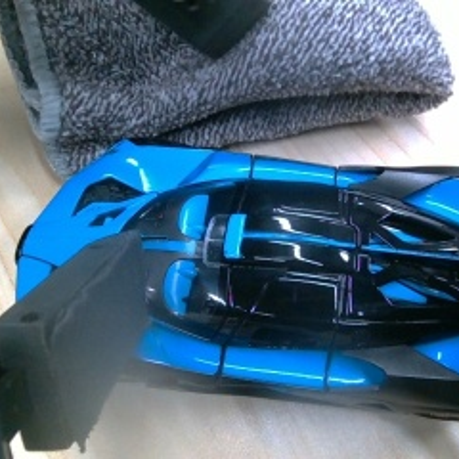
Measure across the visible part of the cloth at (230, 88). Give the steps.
True size ≈ 14.1 cm
Edge pixels: (20, 88), (450, 88)
Size in the image = 450 - 20 = 430 px
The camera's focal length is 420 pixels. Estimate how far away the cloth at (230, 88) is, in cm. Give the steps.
Depth = focal length * true size / size in the image = 420 * 14.1 / 430 = 13.8 cm
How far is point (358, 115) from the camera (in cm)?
15.4
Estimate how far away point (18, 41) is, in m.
0.121
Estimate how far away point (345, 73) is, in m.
0.135
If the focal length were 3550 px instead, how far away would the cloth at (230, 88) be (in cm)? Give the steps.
Depth = focal length * true size / size in the image = 3550 * 14.1 / 430 = 116.4 cm
